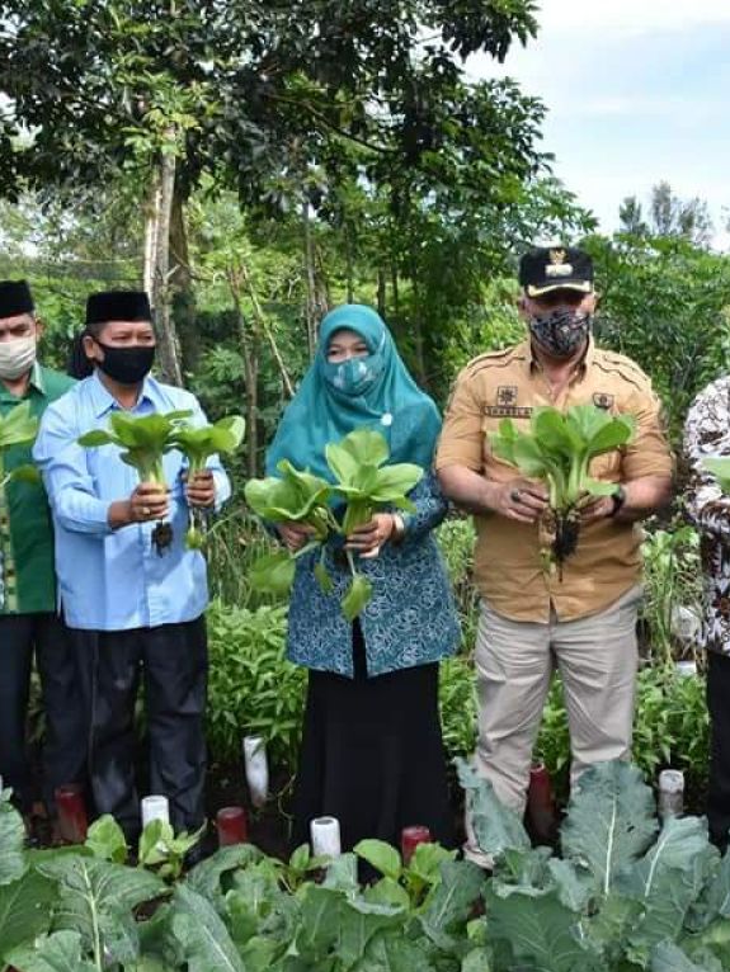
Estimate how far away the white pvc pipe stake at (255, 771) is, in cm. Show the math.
Endpoints: (254, 734), (260, 807)
Real size ≈ 25.9 cm
Size in pixels = √((260 - 254)² + (807 - 734)²) = 73 px
Focal length ≈ 1150 px
Distance from the camera = focal length · real size / size in pixels = 1150 · 25.9 / 73 = 408.0 cm
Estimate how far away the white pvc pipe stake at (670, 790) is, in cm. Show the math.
Endpoints: (670, 768), (670, 818)
Real size ≈ 15.8 cm
Size in pixels = 818 - 768 = 50 px
Distance from the camera = focal length · real size / size in pixels = 1150 · 15.8 / 50 = 363.4 cm
